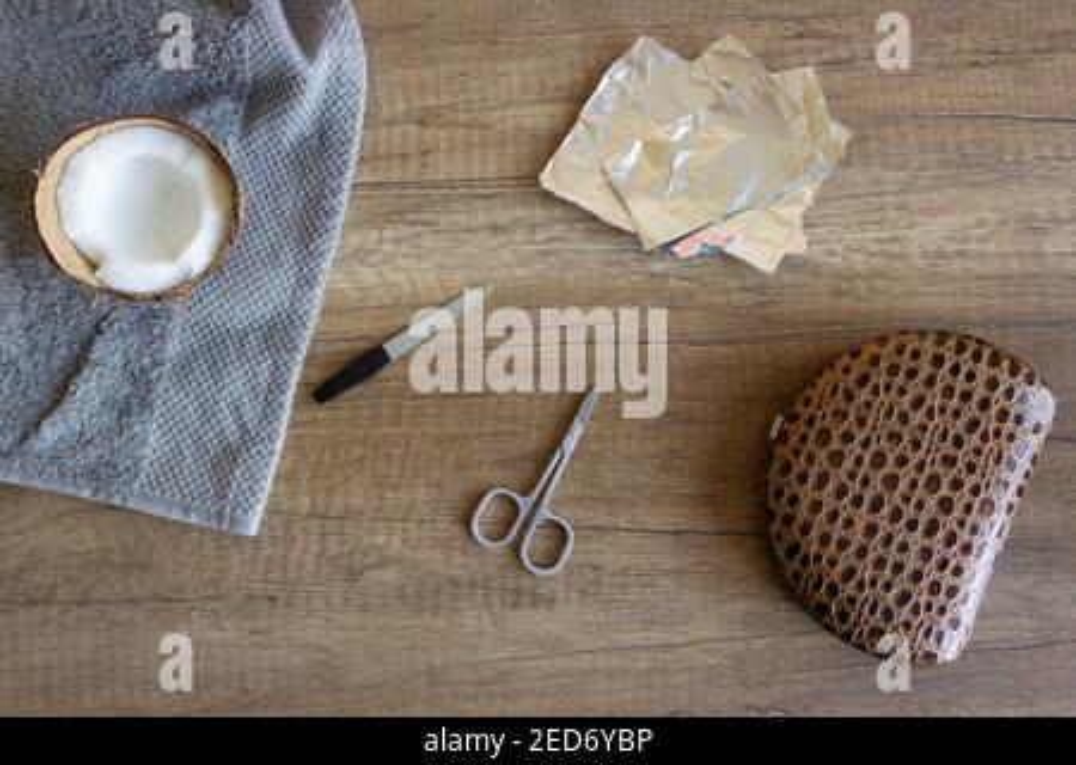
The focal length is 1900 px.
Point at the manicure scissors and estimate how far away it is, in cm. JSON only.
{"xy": [539, 500], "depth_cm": 95.1}
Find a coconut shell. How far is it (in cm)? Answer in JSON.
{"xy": [68, 247], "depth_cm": 90.6}
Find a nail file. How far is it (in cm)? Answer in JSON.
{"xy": [400, 345], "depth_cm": 95.1}
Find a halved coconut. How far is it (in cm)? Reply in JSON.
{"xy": [139, 209], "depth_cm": 91.7}
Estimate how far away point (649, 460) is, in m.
0.96
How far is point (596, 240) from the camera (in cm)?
96.8
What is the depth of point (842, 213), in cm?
97.1
